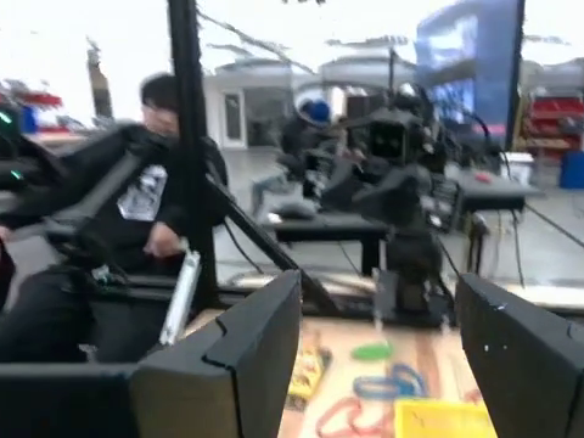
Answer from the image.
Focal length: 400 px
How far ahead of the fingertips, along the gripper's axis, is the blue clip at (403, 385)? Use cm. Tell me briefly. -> About 30.5 cm along the axis.
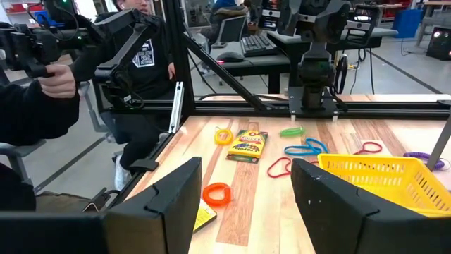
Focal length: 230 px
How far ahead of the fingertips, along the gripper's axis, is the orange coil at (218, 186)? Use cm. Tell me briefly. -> About 25.8 cm along the axis.
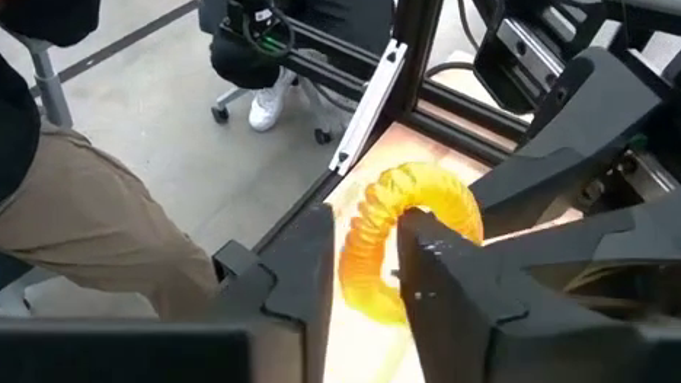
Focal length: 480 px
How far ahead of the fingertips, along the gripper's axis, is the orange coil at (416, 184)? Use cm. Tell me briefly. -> About 0.7 cm along the axis.
